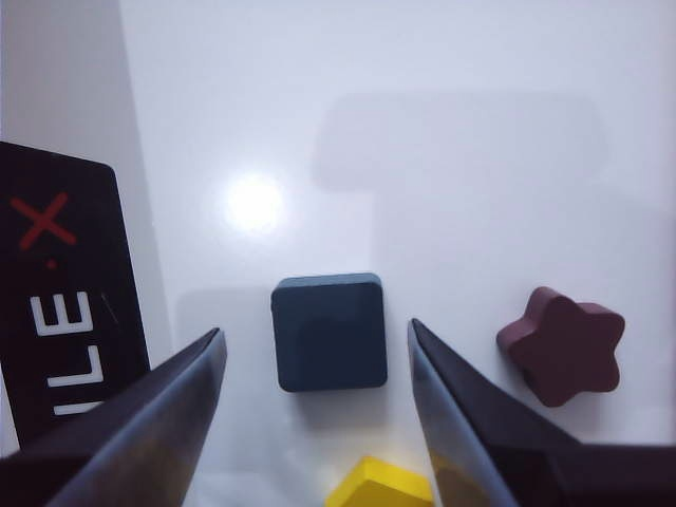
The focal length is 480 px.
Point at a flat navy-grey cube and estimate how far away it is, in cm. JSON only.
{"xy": [329, 333], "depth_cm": 13.6}
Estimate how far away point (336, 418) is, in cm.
15.3
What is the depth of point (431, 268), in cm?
14.5
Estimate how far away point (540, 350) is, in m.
0.135
